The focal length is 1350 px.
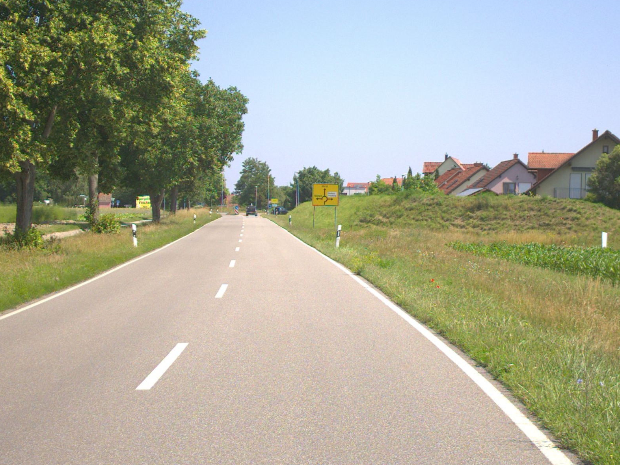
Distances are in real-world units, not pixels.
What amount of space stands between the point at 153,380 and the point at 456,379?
270 cm

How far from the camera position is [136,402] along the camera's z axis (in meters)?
10.7

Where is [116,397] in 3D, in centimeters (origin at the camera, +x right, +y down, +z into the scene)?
(-158, 133, 1104)

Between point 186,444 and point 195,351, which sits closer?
point 186,444

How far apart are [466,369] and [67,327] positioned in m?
6.72

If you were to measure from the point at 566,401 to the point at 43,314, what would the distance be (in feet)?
38.1

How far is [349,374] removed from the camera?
12.5 m

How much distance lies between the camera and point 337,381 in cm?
1191

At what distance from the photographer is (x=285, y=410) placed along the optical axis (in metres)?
10.2

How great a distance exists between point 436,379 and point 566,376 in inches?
51.4

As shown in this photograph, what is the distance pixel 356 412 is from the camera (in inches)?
401

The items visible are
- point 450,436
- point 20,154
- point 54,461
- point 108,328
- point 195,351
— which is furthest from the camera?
point 20,154

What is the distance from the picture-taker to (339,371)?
1276 centimetres

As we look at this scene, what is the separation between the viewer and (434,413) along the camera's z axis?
10.1 metres

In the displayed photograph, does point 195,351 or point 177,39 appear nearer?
point 195,351

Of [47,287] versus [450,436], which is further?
[47,287]

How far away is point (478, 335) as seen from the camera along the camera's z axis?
48.4ft

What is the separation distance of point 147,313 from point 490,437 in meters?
11.4

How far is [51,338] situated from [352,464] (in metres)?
8.80

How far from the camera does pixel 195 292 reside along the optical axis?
2483cm

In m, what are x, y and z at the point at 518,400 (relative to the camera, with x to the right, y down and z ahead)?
(1.66, 1.33, 10.75)

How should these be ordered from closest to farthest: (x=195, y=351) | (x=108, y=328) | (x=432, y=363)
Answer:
(x=432, y=363) → (x=195, y=351) → (x=108, y=328)

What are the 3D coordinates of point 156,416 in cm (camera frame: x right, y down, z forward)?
(-113, 135, 998)
